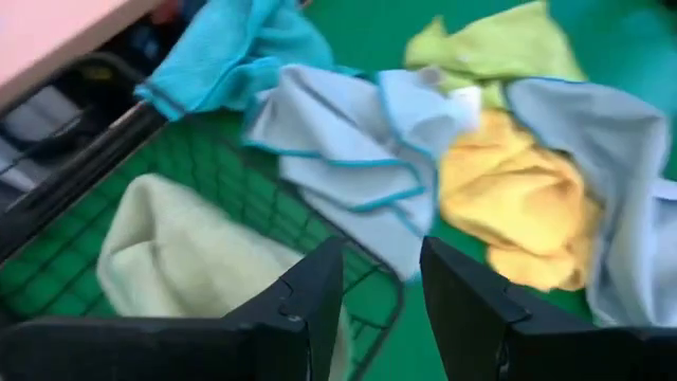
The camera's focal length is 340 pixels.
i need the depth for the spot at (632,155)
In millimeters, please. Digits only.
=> 361
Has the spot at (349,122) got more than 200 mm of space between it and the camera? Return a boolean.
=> true
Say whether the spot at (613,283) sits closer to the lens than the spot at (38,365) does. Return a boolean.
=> false
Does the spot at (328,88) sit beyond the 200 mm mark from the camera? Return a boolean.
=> true
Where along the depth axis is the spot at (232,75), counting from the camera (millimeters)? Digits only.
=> 334
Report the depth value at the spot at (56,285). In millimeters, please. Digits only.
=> 301
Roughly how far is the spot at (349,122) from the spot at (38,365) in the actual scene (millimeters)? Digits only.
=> 332
